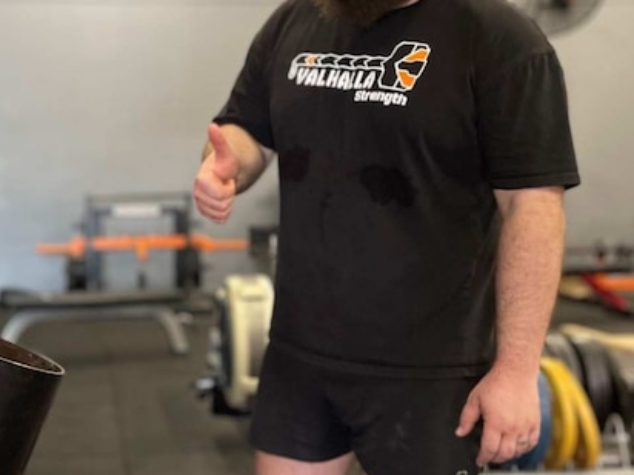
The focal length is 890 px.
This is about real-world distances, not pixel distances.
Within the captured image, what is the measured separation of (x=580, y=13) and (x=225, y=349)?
328 centimetres

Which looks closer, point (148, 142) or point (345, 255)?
point (345, 255)

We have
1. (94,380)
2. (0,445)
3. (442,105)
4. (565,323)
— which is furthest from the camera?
(565,323)

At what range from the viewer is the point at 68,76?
638 centimetres

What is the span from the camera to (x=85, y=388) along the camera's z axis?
398 centimetres

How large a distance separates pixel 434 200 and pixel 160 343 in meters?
3.83

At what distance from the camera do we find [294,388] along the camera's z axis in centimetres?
152

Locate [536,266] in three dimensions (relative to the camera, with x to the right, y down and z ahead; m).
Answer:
(0.32, 0.04, 1.38)

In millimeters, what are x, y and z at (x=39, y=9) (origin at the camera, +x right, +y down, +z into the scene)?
(-2009, -1659, 6279)

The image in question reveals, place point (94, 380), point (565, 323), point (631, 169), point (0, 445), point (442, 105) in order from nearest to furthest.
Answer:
1. point (0, 445)
2. point (442, 105)
3. point (94, 380)
4. point (565, 323)
5. point (631, 169)

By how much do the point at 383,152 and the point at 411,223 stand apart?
0.12 meters

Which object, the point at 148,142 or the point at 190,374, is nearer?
the point at 190,374

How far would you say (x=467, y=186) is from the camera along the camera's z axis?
4.66 ft

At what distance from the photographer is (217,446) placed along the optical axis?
3.25 m

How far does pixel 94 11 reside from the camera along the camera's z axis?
6.39 metres

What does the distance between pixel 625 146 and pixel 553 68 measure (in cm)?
664

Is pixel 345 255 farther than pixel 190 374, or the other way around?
pixel 190 374

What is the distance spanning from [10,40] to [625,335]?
14.7ft

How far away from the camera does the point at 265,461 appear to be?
155 cm

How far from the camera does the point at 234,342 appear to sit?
3.18 metres

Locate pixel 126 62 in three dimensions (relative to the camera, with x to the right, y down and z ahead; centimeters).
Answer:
(-140, -130, 650)

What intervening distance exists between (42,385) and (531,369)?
2.45 ft

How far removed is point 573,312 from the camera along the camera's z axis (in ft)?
20.3
